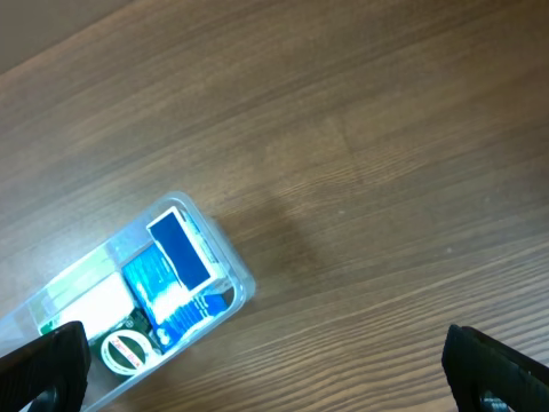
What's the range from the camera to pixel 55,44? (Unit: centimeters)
55.1 cm from the camera.
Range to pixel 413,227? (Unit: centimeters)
The depth is 40.5 cm.
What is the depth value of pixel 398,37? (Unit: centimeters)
It's about 44.2 cm away.
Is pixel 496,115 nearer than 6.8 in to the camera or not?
Nope.
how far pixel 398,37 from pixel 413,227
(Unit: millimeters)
About 229 mm, straight-line.
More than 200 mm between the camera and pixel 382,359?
Yep.
